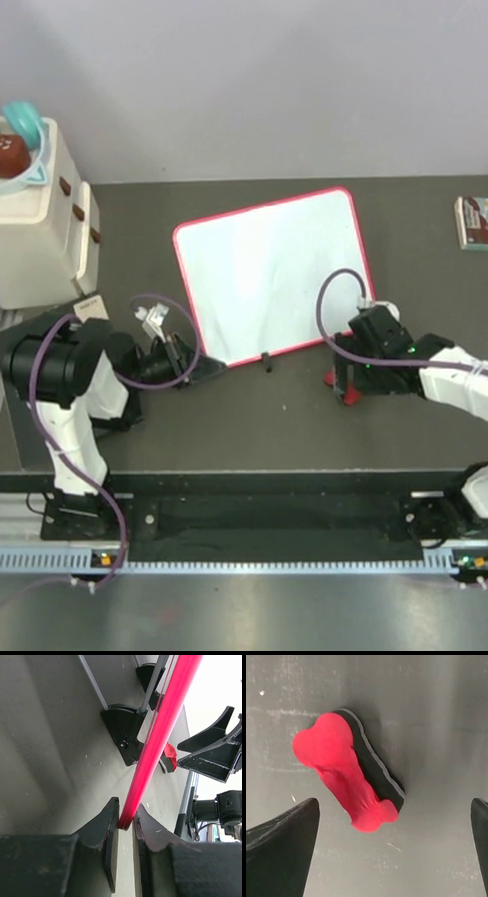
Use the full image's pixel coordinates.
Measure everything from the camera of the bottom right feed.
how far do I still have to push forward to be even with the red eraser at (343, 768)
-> 1.6 centimetres.
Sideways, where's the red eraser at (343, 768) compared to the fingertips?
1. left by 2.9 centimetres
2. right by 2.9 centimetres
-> 1
